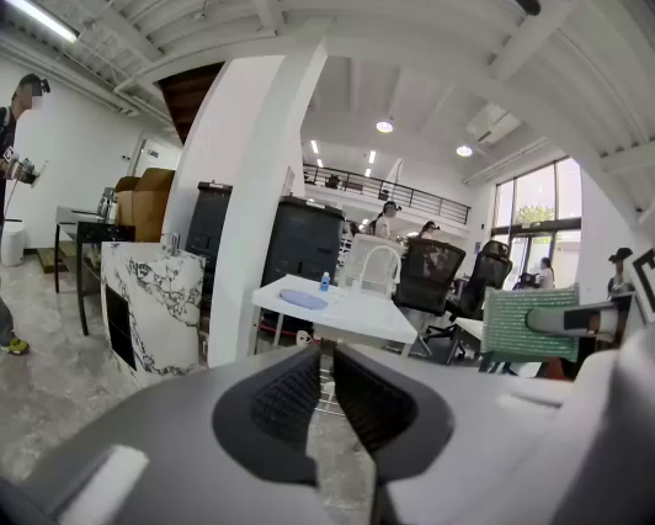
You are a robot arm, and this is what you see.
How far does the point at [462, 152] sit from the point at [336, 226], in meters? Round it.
roughly 6.70 meters

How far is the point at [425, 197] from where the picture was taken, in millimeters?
6055 millimeters from the camera.

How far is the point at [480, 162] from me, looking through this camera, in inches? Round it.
195 inches.

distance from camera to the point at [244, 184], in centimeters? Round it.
Approximately 97 centimeters.

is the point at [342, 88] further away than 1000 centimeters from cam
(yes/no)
no

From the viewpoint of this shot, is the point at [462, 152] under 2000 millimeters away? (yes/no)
no

